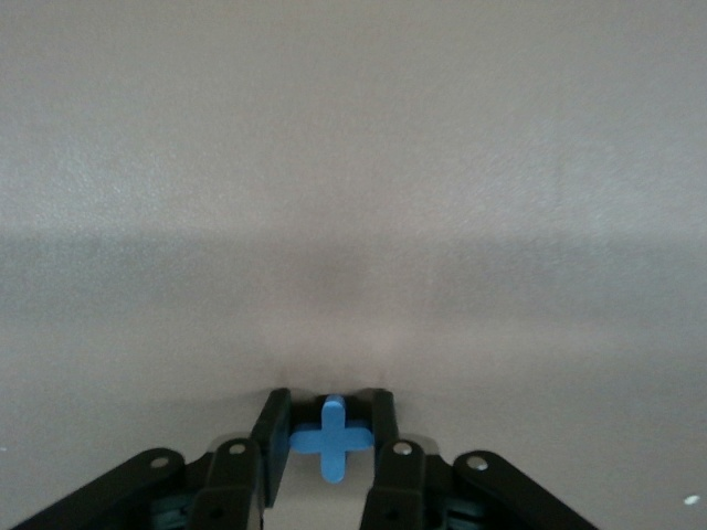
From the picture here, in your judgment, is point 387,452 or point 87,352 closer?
point 387,452

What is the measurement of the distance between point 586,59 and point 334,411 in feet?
0.496

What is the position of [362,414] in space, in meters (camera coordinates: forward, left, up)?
(0.156, -0.002, -0.053)

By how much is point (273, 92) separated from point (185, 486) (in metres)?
0.124

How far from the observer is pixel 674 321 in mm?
156

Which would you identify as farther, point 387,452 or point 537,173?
point 537,173

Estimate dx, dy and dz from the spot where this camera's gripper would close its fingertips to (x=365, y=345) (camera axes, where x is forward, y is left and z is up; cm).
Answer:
(-1.0, -1.3, 3.5)

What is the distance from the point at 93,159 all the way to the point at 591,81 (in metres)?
0.177

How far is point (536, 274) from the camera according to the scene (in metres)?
0.154

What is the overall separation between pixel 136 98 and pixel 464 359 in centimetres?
14.8

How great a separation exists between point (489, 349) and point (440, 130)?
3.16 inches

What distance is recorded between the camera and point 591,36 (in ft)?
0.488

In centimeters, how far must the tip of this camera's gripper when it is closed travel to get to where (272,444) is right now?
4.1

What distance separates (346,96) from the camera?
14.9 cm

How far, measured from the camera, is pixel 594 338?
0.156 meters

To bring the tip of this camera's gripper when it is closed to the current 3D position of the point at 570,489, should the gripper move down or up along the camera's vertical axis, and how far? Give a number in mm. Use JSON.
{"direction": "down", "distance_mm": 21}

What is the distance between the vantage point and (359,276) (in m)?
0.153

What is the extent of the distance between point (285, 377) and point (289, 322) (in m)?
0.020

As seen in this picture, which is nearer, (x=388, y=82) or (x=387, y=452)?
(x=387, y=452)

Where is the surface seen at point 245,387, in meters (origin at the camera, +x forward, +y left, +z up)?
(0.155, 0.040, -0.042)

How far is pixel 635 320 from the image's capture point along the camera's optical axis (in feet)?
0.512

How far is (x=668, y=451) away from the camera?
0.160 metres

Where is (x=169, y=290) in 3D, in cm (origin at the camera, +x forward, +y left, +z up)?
(15.2, 6.7, -0.8)

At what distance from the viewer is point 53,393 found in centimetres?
15.3

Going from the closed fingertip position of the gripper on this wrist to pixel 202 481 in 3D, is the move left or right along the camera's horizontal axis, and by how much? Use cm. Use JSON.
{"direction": "left", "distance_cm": 3.0}
